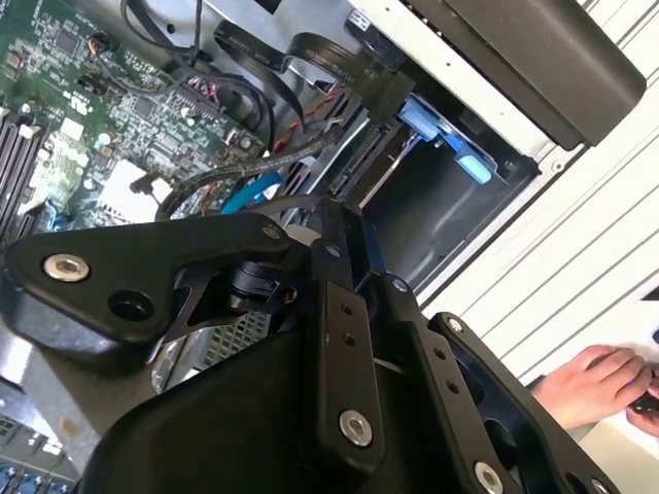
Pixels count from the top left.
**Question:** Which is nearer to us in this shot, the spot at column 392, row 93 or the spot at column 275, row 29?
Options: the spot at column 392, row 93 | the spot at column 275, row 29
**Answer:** the spot at column 392, row 93

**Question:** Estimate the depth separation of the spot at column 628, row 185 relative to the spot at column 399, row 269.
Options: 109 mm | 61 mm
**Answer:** 109 mm

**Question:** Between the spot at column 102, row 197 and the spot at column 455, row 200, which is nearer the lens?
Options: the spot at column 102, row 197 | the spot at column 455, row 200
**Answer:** the spot at column 455, row 200

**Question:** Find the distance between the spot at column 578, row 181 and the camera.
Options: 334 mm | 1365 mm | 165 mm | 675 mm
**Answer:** 334 mm

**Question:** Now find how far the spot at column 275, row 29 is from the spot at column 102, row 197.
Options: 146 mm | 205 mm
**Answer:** 205 mm

